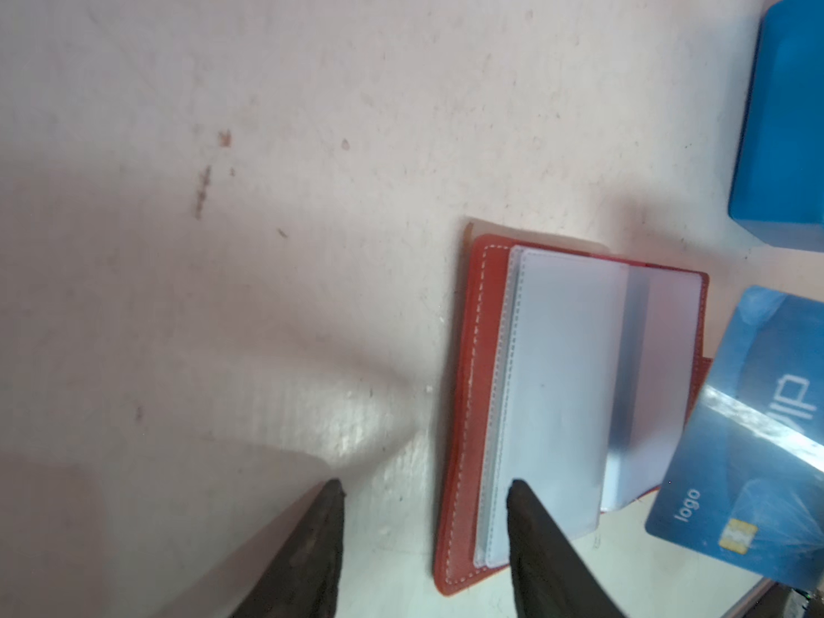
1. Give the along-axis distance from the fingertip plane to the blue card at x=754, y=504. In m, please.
0.017
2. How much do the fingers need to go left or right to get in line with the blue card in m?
right by 0.108
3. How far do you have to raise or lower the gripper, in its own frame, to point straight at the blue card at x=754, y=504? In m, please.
down by 0.025
